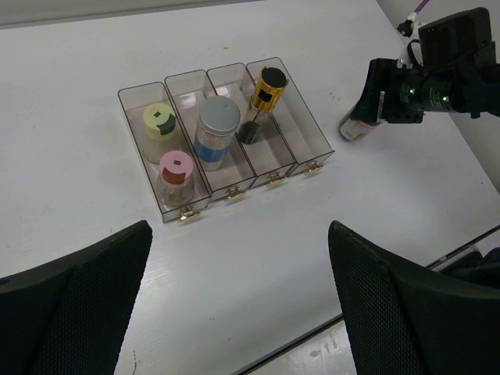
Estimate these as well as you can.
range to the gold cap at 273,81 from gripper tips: 34.1 centimetres
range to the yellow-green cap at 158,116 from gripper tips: 34.9 centimetres
